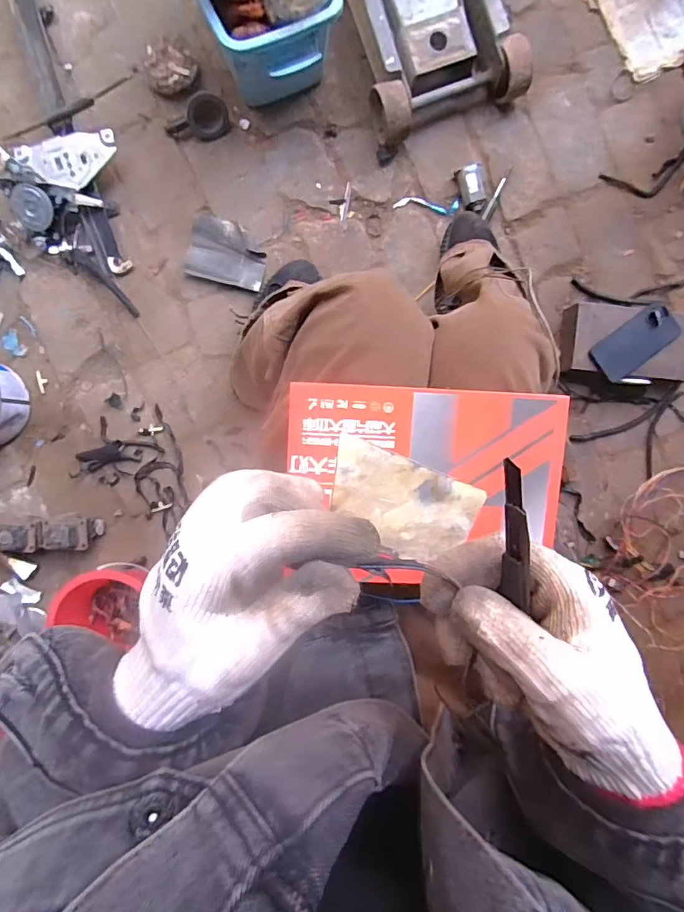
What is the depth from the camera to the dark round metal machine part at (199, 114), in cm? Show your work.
Edges: (166, 127), (231, 127)
Real span parallel to the image plane ~ 10.9 cm
Apparent span = 231 - 166 = 65 px
Focal length ~ 490 px
Depth = focal length * real span / apparent span = 490 * 10.9 / 65 = 82.2 cm
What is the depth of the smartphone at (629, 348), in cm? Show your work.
Edges: (600, 372), (670, 313)
Real span parallel to the image plane ~ 15.7 cm
Apparent span = sqrt((670 - 600)**2 + (372 - 313)**2) = 92 px
Depth = focal length * real span / apparent span = 490 * 15.7 / 92 = 83.6 cm
